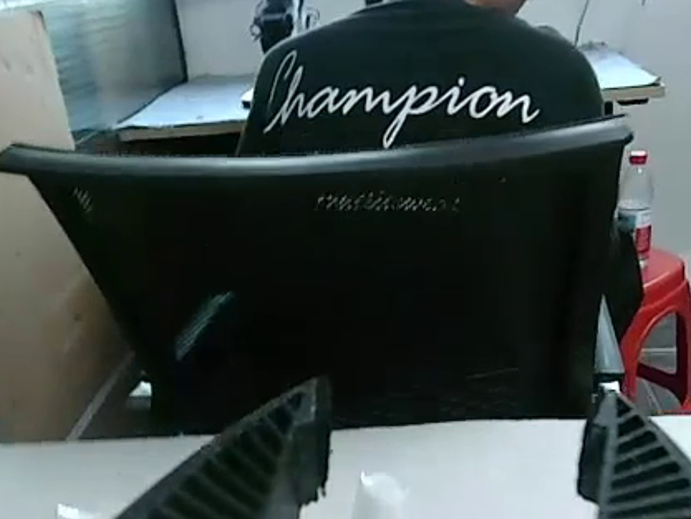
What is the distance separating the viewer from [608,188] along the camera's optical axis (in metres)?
0.546

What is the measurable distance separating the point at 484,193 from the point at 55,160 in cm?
32.3

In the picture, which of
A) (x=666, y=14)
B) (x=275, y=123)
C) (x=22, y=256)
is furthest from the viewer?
(x=666, y=14)

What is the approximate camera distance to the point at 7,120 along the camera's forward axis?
119.8 centimetres

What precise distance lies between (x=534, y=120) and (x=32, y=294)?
88.7 cm

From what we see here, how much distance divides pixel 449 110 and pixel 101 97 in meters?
0.992

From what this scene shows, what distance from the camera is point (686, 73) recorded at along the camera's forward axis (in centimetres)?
191.2

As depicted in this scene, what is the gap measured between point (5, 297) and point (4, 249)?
0.073m

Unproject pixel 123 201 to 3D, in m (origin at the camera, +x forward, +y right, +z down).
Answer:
(0.603, -0.173, -0.045)

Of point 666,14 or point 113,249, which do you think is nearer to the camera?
point 113,249

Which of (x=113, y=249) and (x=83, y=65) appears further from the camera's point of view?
(x=83, y=65)

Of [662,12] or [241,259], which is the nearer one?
[241,259]

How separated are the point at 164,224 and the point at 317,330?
163 mm

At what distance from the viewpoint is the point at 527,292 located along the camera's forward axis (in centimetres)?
63.1

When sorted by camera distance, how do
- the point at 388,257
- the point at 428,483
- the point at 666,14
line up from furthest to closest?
1. the point at 666,14
2. the point at 388,257
3. the point at 428,483

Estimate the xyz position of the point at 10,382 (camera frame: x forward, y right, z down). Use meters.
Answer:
(1.191, -0.513, 0.190)

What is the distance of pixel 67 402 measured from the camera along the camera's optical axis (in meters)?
1.340

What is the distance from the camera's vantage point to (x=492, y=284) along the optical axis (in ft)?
2.054

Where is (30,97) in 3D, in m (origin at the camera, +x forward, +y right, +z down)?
(1.260, -0.502, -0.259)

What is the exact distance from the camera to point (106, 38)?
1569mm

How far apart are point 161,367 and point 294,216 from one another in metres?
0.243

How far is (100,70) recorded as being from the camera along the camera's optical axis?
1541 millimetres

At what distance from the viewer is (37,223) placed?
1.283m
